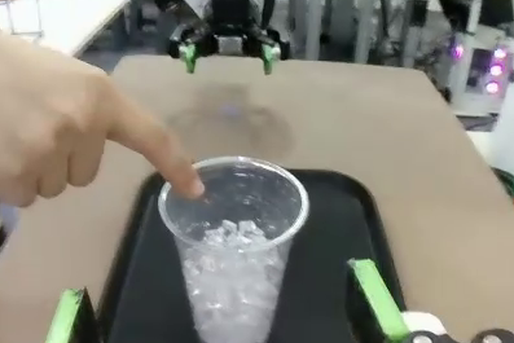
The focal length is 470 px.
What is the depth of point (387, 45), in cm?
253.5
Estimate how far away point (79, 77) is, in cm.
22.7
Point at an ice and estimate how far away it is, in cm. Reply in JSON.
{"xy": [234, 275], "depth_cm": 27.6}
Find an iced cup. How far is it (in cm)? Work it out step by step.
Location: (234, 233)
Edges: (219, 157), (271, 326)
Size in pixels = sqrt((271 - 219)^2 + (326 - 157)^2) = 177 px
Physical size ≈ 13.0 cm
Distance from the camera = focal length * physical size / size in pixels = 470 * 13.0 / 177 = 34.5 cm
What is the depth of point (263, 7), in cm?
68.3
